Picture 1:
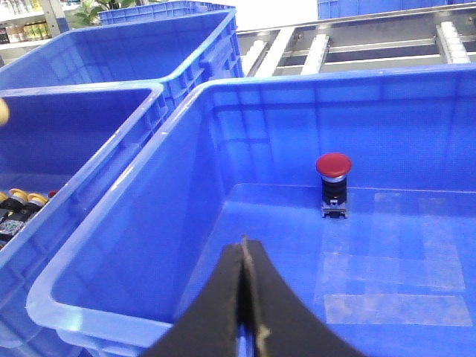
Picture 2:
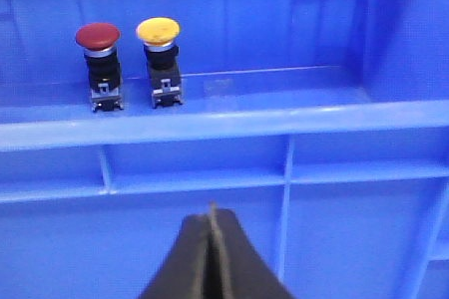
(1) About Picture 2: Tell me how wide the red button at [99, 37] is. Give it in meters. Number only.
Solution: 0.038
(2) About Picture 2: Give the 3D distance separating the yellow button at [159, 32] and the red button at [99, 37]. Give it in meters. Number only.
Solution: 0.053
